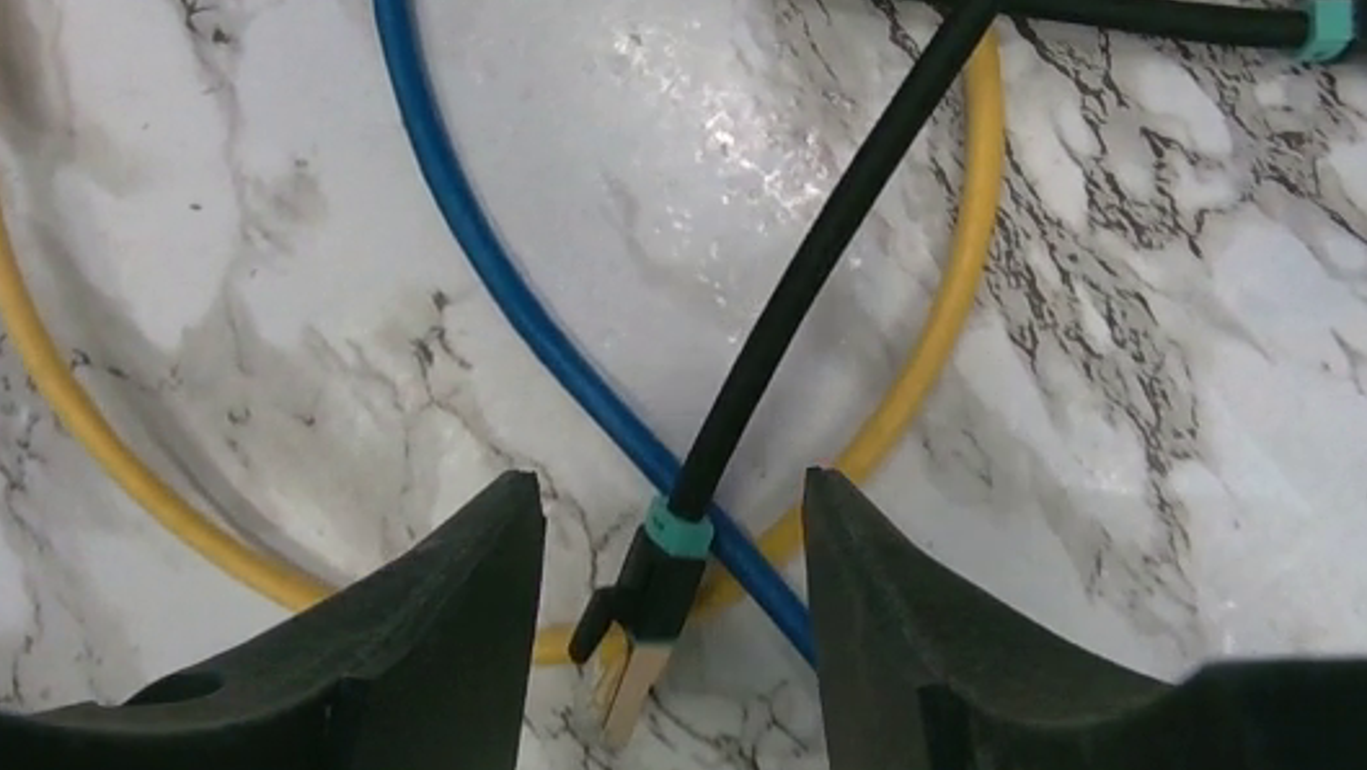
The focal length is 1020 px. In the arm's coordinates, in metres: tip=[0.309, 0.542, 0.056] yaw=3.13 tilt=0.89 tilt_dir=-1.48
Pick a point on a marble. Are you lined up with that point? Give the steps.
Marble: at (1226, 425)
Where the gripper would land if lowered vertically: (686, 482)
Gap right in the picture: about 0.091 m
Gap up in the picture: about 0.008 m
Picture right, in the arm's axes = (cos(yaw), sin(yaw)) = (cos(3.13), sin(3.13)) = (-1.000, 0.012)
Picture up, in the arm's axes = (-sin(yaw), cos(yaw)) = (-0.012, -1.000)
Move = gap right * picture right + gap up * picture up = 0.091 * (-1.000, 0.012) + 0.008 * (-0.012, -1.000) = (-0.091, -0.007) m
Goal = tip + move = (0.309, 0.542) + (-0.091, -0.007) = (0.218, 0.535) m
Length of the move = sqrt((-0.091)^2 + (-0.007)^2) = 0.091 m
Lined up (within 0.02 m)? 0.091 >= 0.02, so no
